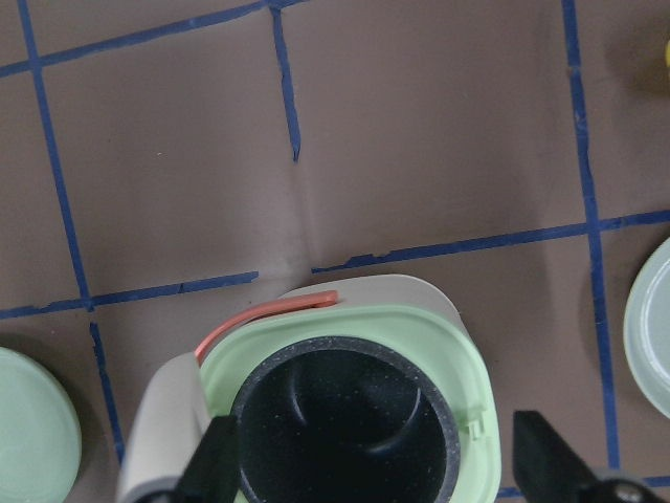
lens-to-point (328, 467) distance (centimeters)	37.4
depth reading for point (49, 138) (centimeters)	47.4
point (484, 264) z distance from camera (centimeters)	43.0
